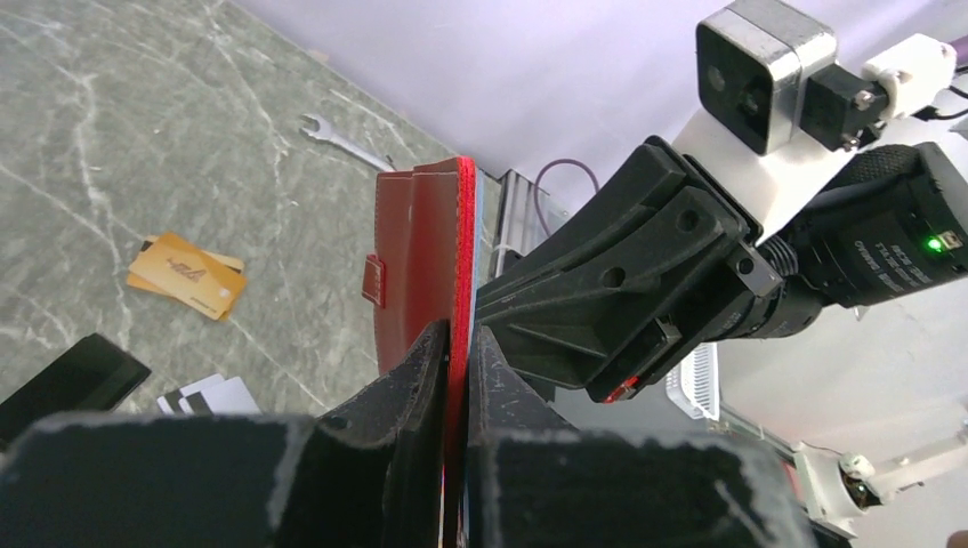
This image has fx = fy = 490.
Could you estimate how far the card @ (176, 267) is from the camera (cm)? About 45 cm.
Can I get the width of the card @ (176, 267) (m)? Around 0.05 m across.
